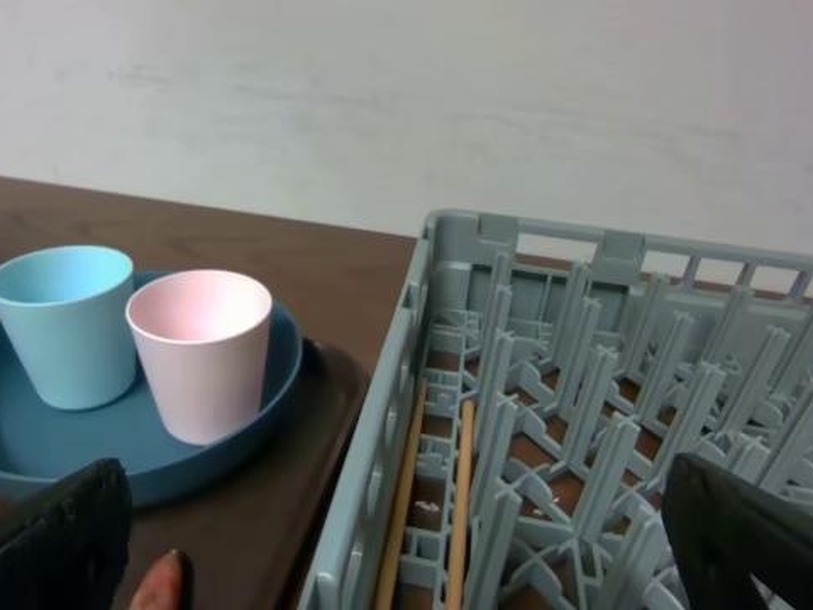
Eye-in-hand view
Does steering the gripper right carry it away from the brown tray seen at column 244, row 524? yep
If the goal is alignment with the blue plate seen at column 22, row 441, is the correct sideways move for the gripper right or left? left
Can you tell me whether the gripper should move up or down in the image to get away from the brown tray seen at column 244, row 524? up
